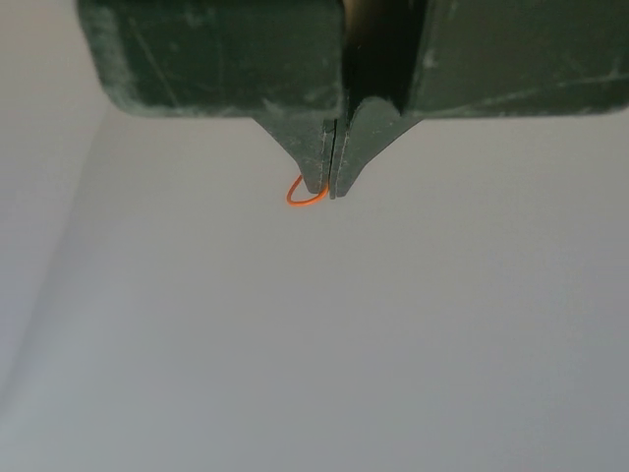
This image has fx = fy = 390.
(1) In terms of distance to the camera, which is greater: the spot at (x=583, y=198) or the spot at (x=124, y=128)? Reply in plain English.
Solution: The spot at (x=124, y=128) is the more distant one.
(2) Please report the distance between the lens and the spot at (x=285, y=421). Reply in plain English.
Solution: Estimated at 42.3 cm.
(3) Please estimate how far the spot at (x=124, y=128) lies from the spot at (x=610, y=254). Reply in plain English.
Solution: That's roughly 86.8 cm.
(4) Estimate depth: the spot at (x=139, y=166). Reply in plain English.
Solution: Close to 75.1 cm.
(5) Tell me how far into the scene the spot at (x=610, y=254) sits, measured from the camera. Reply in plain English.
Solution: It's roughly 33.2 cm from the lens.
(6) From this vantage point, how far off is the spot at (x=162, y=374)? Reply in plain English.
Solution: The depth is 53.5 cm.
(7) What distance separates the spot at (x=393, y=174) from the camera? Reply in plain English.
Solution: Around 47.2 cm.
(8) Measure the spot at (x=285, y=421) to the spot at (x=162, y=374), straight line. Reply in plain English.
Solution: approx 21.2 cm
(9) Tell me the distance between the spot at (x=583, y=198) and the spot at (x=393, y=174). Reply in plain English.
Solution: It comes to 19.7 cm.
